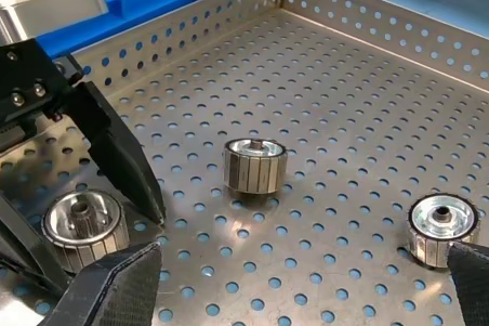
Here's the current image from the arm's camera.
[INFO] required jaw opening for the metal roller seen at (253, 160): 3 centimeters.
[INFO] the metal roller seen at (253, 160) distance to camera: 23 centimeters.
